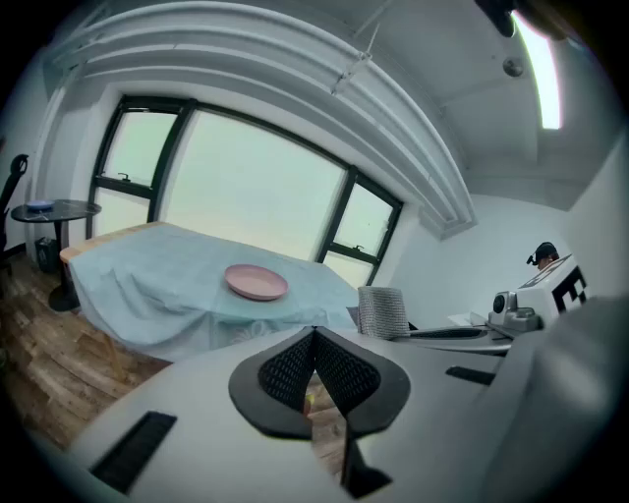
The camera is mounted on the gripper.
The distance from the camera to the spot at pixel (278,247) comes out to 1.4 metres.
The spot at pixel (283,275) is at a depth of 0.7 metres.
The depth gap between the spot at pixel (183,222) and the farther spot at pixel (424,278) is 0.7 metres.
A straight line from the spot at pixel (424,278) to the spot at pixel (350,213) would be 1.4 metres long.
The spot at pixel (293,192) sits 1.3 metres from the camera.
